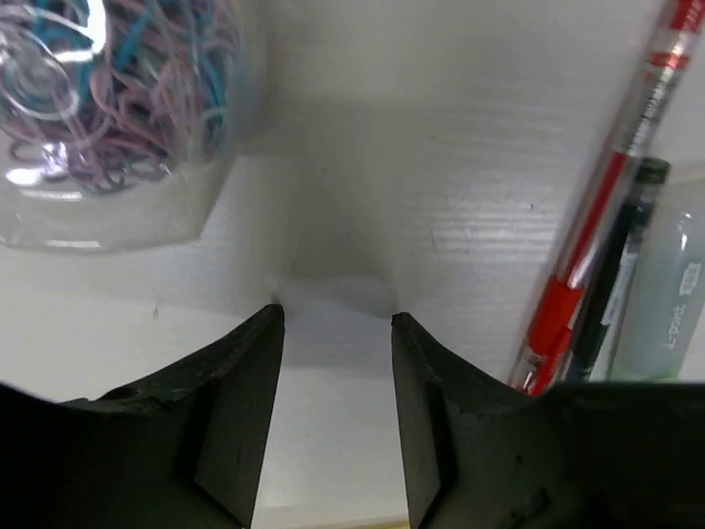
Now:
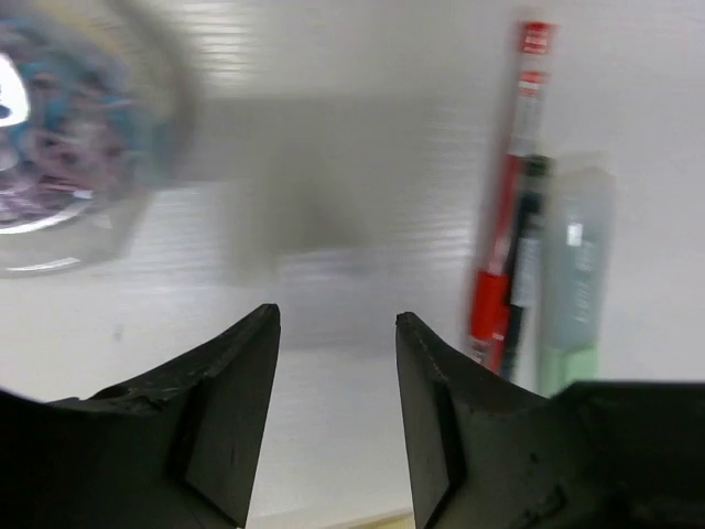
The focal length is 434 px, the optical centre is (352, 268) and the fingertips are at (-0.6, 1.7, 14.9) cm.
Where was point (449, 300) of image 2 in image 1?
[513, 309]
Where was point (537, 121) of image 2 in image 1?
[659, 116]
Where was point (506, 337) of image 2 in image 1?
[573, 355]
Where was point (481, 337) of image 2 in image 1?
[540, 352]
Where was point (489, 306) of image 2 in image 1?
[557, 319]
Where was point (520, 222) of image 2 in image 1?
[617, 230]
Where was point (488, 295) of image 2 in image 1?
[557, 307]
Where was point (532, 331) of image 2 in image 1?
[607, 352]
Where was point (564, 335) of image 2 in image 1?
[643, 360]
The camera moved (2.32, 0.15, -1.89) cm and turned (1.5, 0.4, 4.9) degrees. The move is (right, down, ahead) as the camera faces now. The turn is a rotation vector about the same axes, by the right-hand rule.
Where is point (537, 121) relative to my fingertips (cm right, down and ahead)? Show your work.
Same point in image 1: (659, 116)
Lens distortion: small
Corrected for the turn = (659, 116) rotated by (-1.5, -0.4, -4.9) degrees = (638, 104)
Shift in x = 638 - 537 = 101 px
Pixels from centre = 638 - 352 = 286 px
Depth = (focal length * move right - pixels from centre * move ahead) / shift = (434 * 2.32 - 286 * (-1.89)) / 101 = (1006.88 - (-540.54)) / 101 = 1547.42 / 101 = 15.3 cm
Right of the camera = (x - centre x) * depth / focal length = (537 - 352) * 15.3 / 434 = 6.5 cm
Down from the camera = (y - centre y) * depth / focal length = (121 - 268) * 15.3 / 434 = -5.2 cm
Offset = (right, down, depth) - fingertips = (6.5, -5.2, 15.3) - (-0.6, 1.7, 14.9) = (7.1, -6.9, 0.4) cm
If I closed now, would that point be between the fingertips? no
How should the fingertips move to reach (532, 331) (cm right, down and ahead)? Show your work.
Same point in image 1: (607, 352)
Lens distortion: small
Corrected for the turn = (607, 352) rotated by (-1.5, -0.4, -4.9) degrees = (611, 341)
Shift in x = 611 - 532 = 79 px
Pixels from centre = 611 - 352 = 259 px
Depth = (focal length * move right - pixels from centre * move ahead) / shift = (434 * 2.32 - 259 * (-1.89)) / 79 = (1006.88 - (-489.51)) / 79 = 1496.39 / 79 = 18.9 cm
Right of the camera = (x - centre x) * depth / focal length = (532 - 352) * 18.9 / 434 = 7.8 cm
Down from the camera = (y - centre y) * depth / focal length = (331 - 268) * 18.9 / 434 = 2.7 cm
Offset = (right, down, depth) - fingertips = (7.8, 2.7, 18.9) - (-0.6, 1.7, 14.9) = (8.4, 1.0, 4.0) cm
If I closed now, would that point be between the fingertips? no
